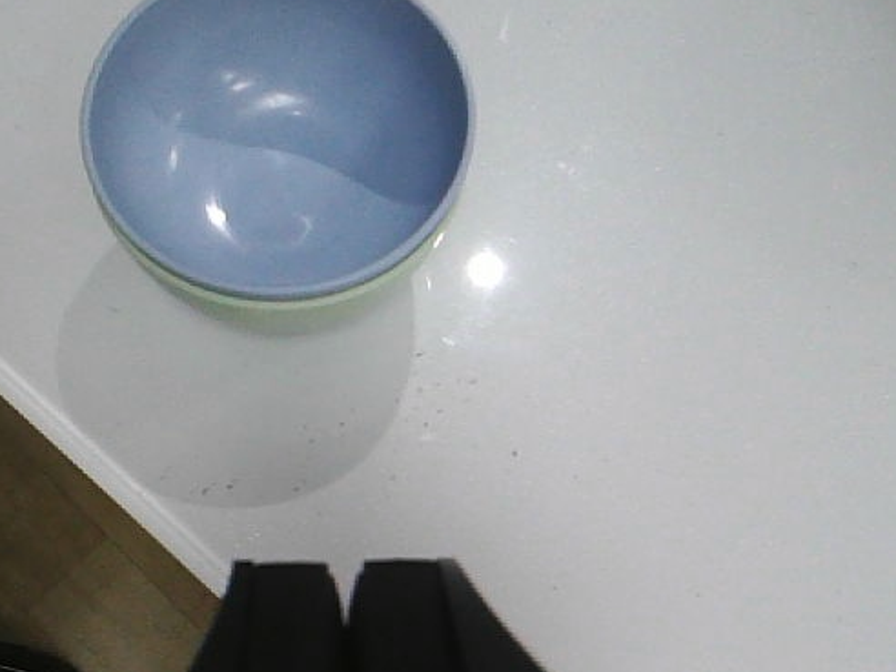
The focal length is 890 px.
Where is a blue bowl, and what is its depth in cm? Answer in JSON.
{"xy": [275, 124], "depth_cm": 36.8}
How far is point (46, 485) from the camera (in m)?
1.158
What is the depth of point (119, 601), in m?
1.099
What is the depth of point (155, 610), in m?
1.095
